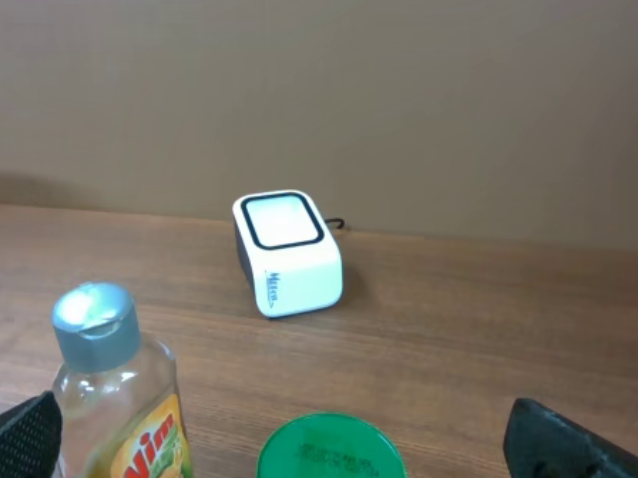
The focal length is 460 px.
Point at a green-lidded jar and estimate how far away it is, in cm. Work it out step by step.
Pixel: (331, 464)
Edges: (259, 460), (402, 460)
Apparent span = 402 - 259 = 143 px
True span ~ 6.3 cm
Distance = focal length * true span / apparent span = 460 * 6.3 / 143 = 20.3 cm
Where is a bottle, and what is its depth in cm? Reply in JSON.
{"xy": [124, 450], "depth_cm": 19.1}
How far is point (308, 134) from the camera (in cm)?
59.9
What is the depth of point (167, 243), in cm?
61.8
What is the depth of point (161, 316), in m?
0.46
